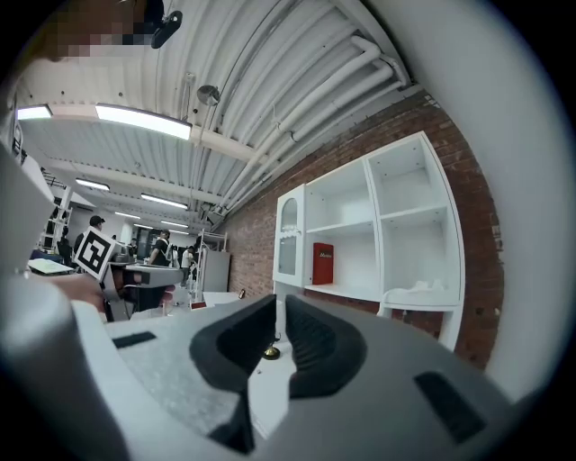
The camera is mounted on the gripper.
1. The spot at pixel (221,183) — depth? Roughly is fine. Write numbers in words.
nine feet
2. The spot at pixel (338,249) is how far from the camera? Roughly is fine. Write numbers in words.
three feet
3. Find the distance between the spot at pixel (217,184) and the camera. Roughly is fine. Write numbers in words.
nine feet
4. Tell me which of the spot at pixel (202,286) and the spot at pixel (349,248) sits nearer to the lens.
the spot at pixel (349,248)
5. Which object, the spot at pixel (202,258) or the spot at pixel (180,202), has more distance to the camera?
the spot at pixel (180,202)
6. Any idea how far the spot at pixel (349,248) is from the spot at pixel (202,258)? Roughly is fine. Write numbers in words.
nine feet
